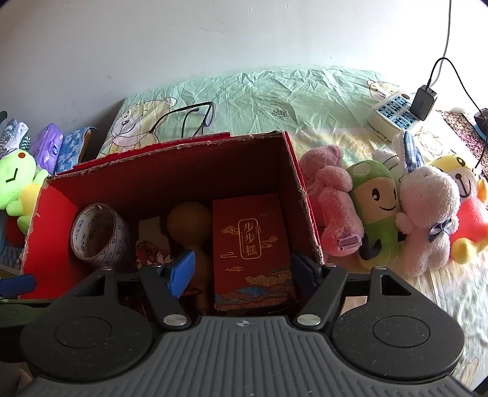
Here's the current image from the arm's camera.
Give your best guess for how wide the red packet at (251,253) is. 0.080 metres
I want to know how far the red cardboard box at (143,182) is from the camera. 0.242 metres
